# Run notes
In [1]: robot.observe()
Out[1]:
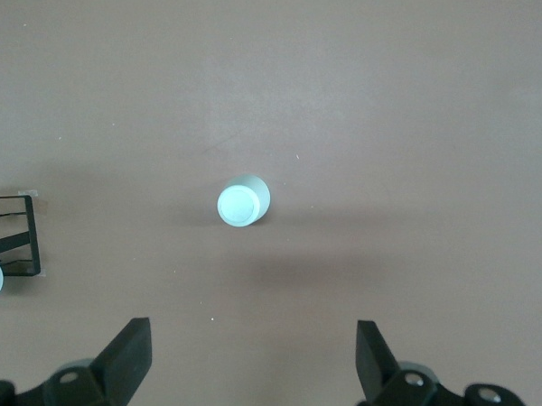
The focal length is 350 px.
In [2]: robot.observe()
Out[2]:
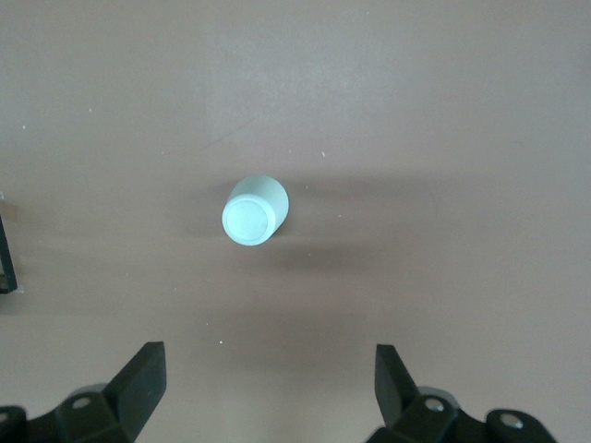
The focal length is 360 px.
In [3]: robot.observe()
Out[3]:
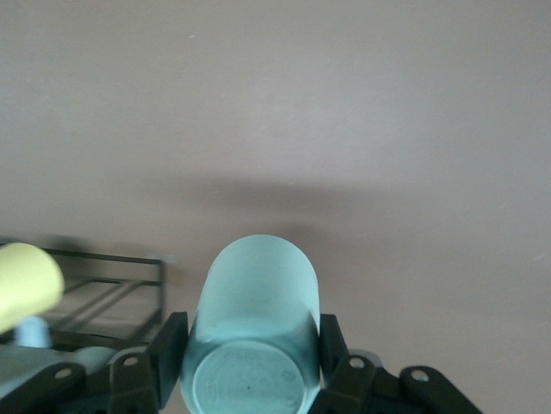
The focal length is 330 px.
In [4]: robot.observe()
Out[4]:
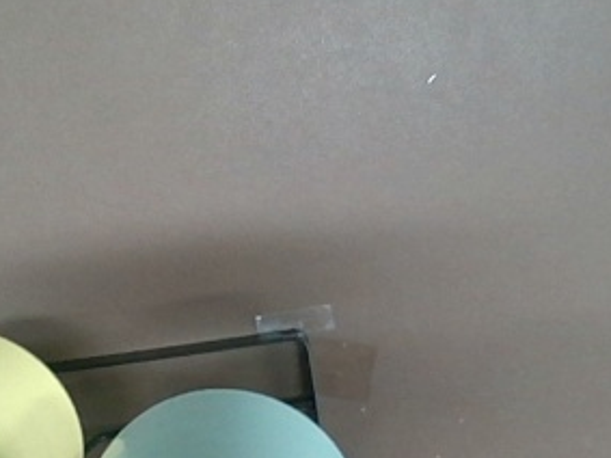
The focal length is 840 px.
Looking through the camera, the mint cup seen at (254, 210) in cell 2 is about 36.5 centimeters away.
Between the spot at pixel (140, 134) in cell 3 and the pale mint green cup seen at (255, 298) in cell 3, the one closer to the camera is the pale mint green cup seen at (255, 298) in cell 3.
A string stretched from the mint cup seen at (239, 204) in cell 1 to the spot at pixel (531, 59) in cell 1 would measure 46.9 centimeters.
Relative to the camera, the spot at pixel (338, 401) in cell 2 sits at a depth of 52.6 centimeters.
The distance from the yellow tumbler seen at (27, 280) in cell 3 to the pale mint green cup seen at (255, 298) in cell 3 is 26.6 centimeters.
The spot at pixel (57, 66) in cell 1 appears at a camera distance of 53.3 centimeters.
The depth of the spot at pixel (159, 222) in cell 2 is 46.3 centimeters.
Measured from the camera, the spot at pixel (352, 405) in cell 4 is 33.4 centimeters away.
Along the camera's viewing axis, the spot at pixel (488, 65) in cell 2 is 40.0 centimeters out.
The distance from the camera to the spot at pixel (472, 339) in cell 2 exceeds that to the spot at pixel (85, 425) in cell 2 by 39.2 centimeters.
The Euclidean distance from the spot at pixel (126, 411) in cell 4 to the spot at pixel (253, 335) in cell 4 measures 6.1 centimeters.
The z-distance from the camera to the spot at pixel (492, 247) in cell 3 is 36.8 centimeters.
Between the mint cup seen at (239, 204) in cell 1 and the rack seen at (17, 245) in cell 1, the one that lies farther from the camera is the rack.
